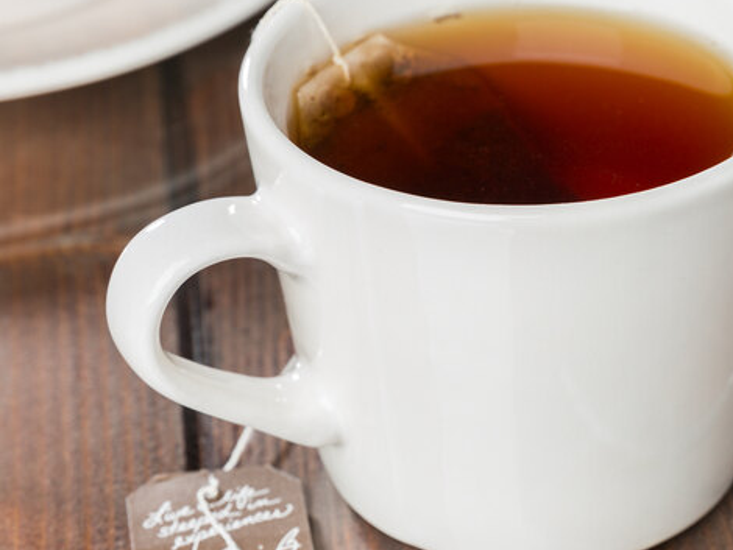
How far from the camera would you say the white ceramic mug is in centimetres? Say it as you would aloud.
Twenty-nine centimetres
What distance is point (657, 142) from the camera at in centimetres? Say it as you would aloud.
Thirty-three centimetres
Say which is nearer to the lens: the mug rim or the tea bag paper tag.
The mug rim
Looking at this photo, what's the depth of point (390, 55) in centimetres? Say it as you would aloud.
Thirty-five centimetres
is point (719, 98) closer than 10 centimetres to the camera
No
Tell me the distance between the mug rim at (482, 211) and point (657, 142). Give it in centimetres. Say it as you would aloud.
Five centimetres
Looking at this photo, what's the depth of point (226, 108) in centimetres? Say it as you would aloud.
Forty-four centimetres
